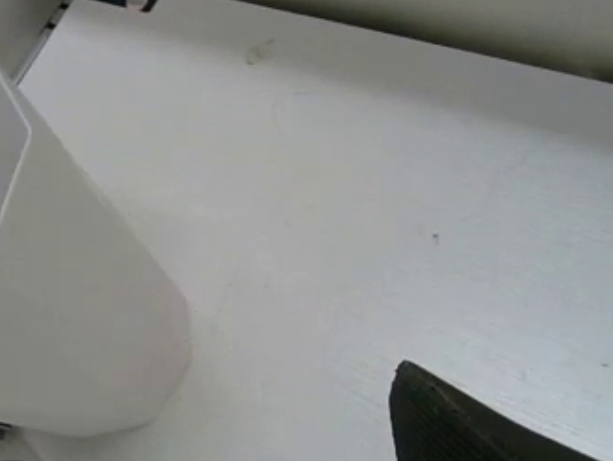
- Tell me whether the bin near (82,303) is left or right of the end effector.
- Left
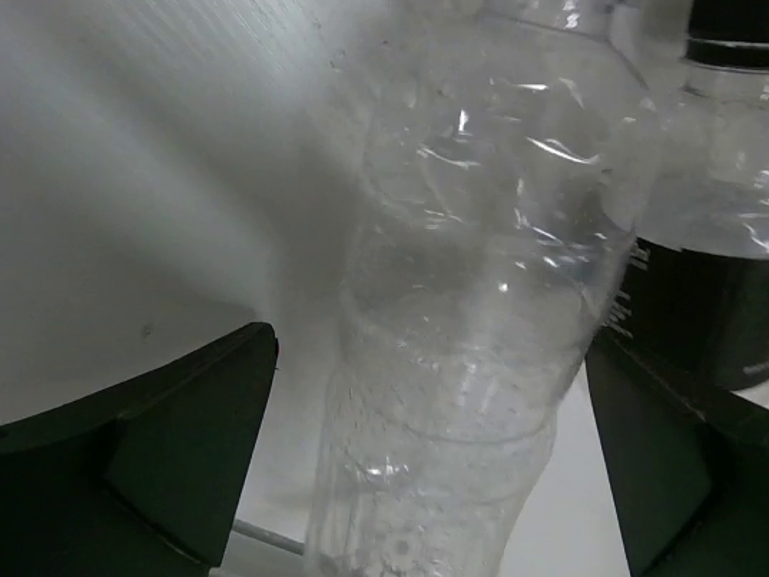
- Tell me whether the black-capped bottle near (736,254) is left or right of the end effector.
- Right
